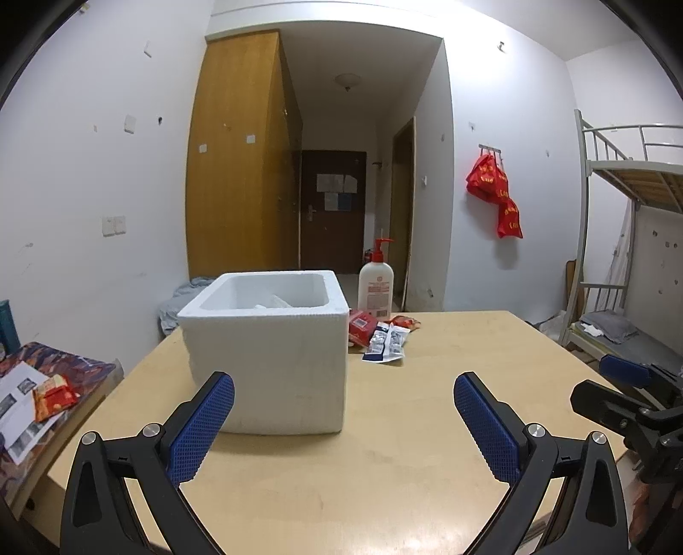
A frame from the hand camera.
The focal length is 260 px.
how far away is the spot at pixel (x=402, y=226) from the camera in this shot Approximately 2.97 m.
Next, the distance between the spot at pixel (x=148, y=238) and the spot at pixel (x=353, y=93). Approximately 2.82 m.
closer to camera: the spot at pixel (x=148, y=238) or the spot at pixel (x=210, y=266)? The spot at pixel (x=148, y=238).
